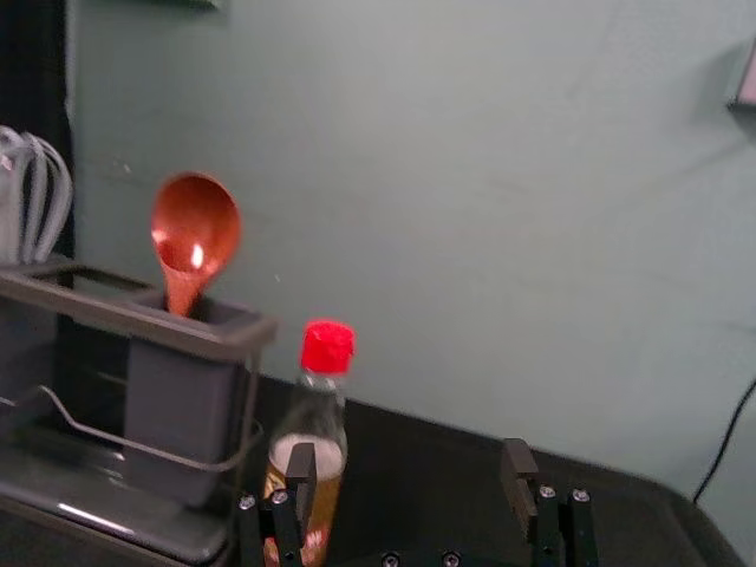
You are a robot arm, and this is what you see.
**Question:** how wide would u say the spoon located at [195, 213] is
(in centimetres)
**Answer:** 6

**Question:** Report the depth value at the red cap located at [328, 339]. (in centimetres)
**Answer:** 25

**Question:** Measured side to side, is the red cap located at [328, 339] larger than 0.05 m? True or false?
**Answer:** false

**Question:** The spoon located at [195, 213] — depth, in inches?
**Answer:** 12

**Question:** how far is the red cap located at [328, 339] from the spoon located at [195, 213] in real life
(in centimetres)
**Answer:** 13

